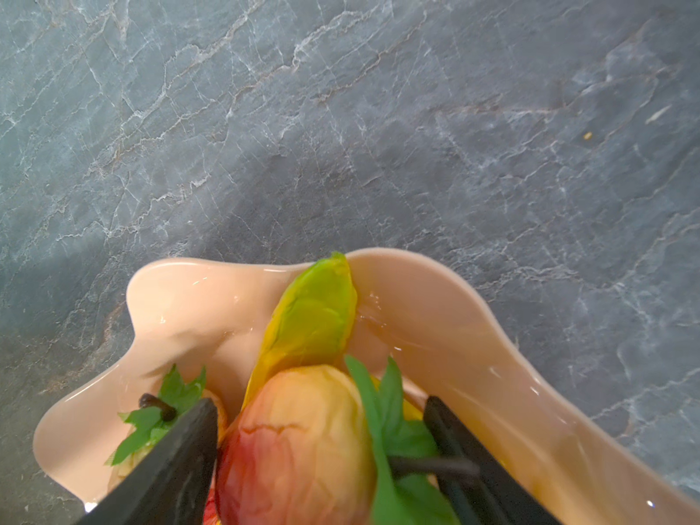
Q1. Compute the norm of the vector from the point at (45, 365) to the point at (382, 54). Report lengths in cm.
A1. 33.0

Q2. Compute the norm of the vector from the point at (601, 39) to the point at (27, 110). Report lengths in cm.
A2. 39.0

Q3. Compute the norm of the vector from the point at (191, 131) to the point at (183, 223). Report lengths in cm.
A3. 5.7

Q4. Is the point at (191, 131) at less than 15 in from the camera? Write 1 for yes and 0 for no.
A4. 1

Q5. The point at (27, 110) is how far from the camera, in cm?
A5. 21.8

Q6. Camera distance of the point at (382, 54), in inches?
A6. 6.1

